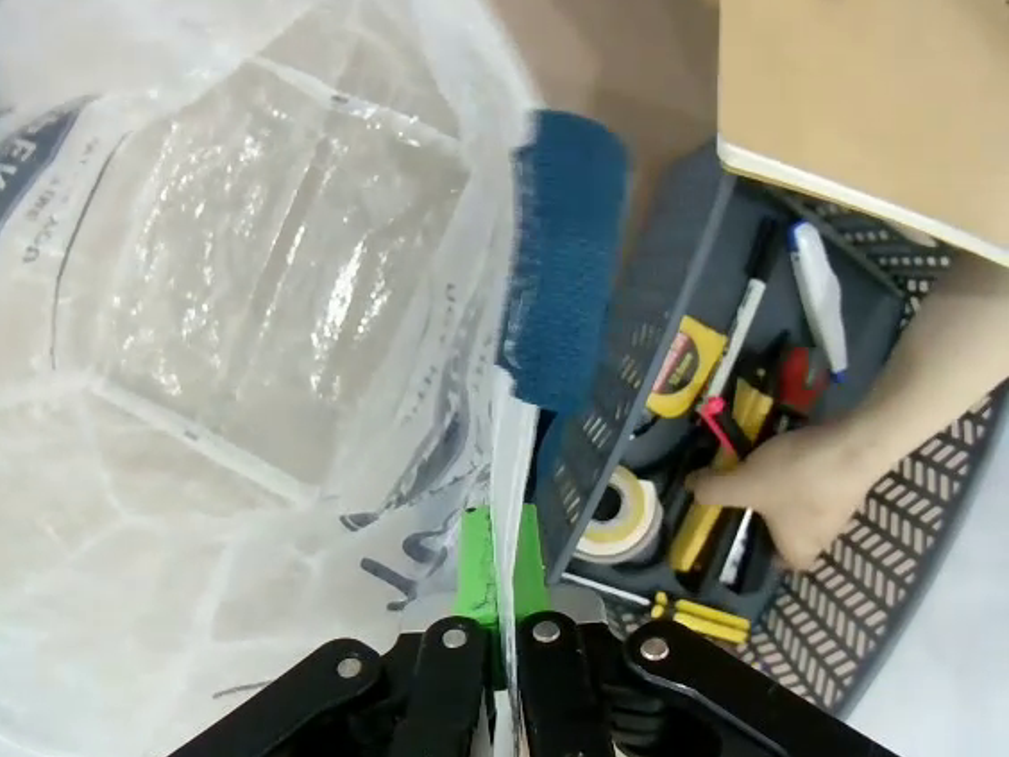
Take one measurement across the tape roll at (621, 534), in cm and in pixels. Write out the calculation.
True size ~ 4.8 cm
Opposite edges: (608, 562), (648, 482)
Size in the image = sqrt((648 - 608)**2 + (562 - 482)**2) = 89 px
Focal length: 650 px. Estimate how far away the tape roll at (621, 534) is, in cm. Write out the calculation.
Distance = focal length * true size / size in the image = 650 * 4.8 / 89 = 35.1 cm
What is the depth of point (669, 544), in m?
0.332
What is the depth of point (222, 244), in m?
0.272
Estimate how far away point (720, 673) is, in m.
0.087
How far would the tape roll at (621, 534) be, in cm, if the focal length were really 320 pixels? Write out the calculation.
Distance = focal length * true size / size in the image = 320 * 4.8 / 89 = 17.3 cm
